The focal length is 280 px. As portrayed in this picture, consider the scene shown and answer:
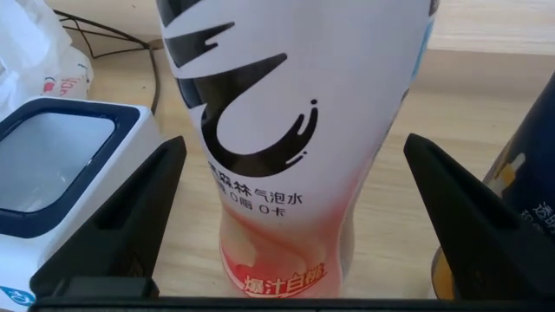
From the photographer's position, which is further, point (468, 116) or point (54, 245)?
point (468, 116)

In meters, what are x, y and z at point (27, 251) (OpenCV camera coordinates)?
(-0.113, 0.044, 0.131)

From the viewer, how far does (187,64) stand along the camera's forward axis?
63 millimetres

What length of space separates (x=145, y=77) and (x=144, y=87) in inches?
1.17

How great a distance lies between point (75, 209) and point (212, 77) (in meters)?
0.126

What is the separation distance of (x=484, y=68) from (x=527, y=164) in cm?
36.9

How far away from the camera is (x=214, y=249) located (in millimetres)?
194

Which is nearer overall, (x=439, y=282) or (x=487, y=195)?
(x=487, y=195)

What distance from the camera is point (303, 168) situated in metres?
0.076

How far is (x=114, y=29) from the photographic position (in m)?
0.493

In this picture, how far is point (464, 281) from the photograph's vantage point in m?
0.085

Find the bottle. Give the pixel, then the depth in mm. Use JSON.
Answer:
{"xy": [287, 129], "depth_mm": 66}

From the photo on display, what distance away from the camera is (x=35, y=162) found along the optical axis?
0.168 meters

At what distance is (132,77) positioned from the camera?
1.317ft

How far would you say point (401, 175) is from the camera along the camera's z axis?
244 mm

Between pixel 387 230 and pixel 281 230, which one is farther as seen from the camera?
pixel 387 230

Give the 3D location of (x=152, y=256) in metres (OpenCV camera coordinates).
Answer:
(-0.038, 0.031, 0.088)

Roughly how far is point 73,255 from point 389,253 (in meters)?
0.179
